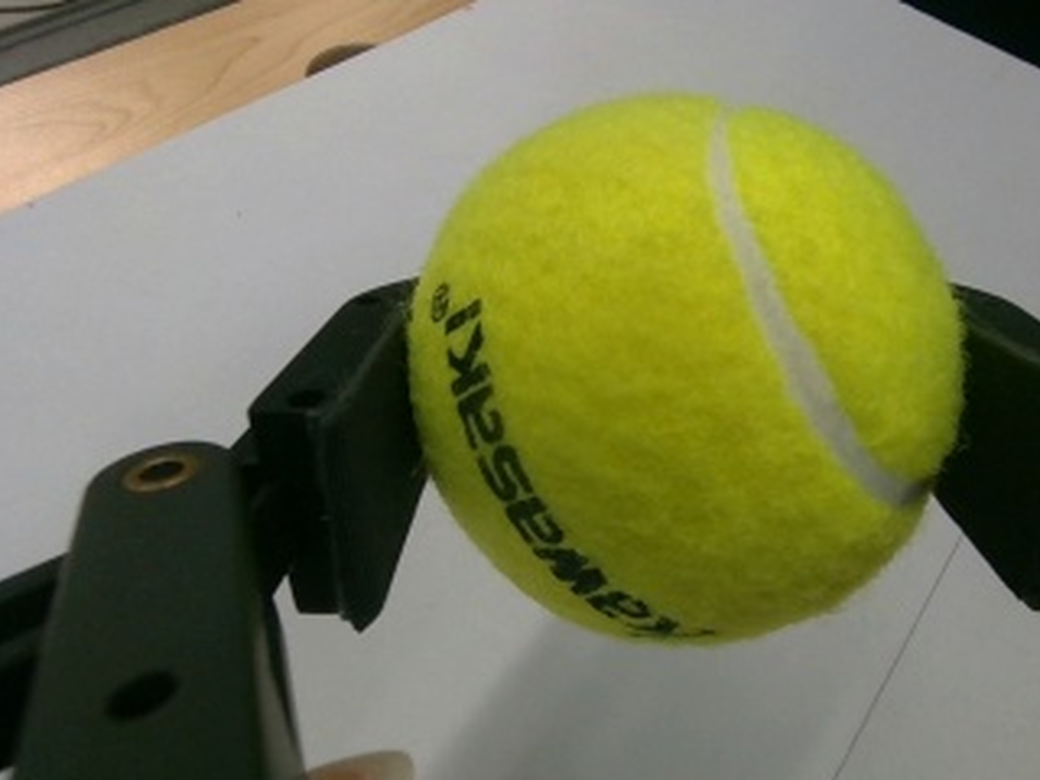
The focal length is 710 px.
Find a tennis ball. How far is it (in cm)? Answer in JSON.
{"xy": [687, 365], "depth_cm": 5.5}
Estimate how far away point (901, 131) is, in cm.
32.8
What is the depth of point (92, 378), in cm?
20.2
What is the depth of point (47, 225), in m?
0.23
